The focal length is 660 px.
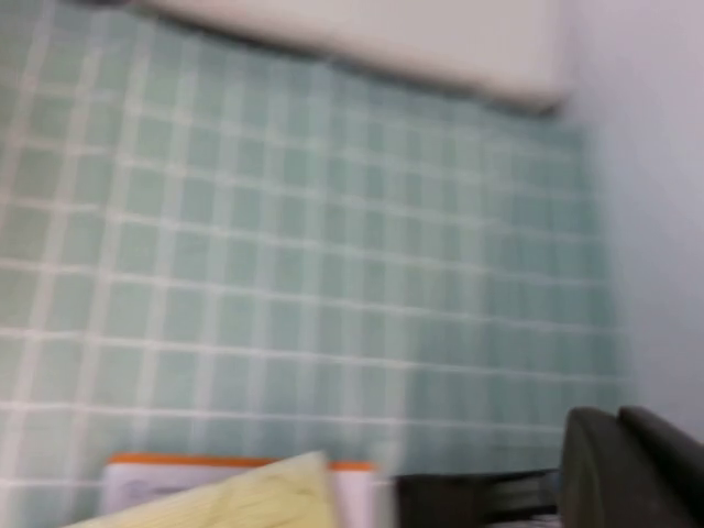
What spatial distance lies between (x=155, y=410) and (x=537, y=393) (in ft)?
1.064

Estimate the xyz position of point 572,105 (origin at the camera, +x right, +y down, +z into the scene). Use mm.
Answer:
(259, -190, 757)

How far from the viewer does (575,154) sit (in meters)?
0.719

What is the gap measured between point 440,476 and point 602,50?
511mm

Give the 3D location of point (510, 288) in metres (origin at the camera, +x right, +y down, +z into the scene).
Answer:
(0.156, 0.015, 0.620)

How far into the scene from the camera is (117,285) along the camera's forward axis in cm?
48.8

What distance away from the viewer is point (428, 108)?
2.194 ft

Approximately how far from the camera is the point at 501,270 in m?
0.623

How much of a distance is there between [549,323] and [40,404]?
0.432 metres

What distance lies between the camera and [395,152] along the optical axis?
0.632 m

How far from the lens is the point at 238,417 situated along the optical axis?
0.485 meters

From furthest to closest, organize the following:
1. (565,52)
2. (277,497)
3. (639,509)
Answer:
(565,52) > (277,497) > (639,509)

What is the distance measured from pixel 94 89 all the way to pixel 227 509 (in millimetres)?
345

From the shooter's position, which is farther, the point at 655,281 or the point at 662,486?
the point at 655,281

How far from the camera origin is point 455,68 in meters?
0.697

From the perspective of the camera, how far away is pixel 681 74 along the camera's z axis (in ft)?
2.072

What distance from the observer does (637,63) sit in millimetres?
689

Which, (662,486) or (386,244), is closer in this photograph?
(662,486)

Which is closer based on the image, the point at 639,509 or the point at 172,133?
the point at 639,509

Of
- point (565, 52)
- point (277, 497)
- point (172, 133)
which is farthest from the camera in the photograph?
point (565, 52)

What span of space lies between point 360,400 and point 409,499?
8.2 centimetres

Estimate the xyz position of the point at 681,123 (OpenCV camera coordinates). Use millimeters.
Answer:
(315, -139, 624)

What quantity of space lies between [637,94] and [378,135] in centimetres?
27.5
